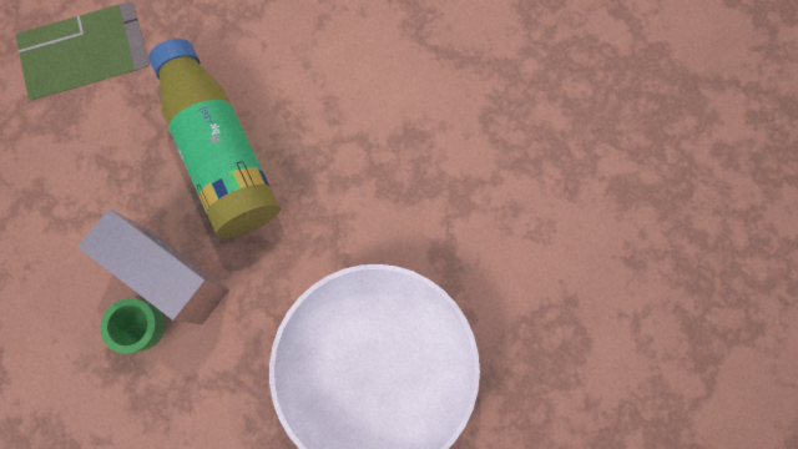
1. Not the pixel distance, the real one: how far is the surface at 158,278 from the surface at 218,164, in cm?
7.7
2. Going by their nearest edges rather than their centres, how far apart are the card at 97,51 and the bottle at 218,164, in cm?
1.9
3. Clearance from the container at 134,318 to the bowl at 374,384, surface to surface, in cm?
7.6
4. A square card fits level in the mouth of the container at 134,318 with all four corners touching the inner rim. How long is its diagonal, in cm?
2.5
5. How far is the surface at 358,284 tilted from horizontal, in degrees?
54
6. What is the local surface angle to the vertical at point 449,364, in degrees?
49
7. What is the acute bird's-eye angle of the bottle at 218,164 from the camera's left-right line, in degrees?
63
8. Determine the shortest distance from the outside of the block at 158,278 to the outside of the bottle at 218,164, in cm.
2.3
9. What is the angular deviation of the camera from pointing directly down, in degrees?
12
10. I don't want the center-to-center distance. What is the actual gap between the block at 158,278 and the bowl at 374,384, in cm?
4.7
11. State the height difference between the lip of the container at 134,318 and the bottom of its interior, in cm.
1.9
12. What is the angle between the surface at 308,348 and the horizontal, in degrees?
38
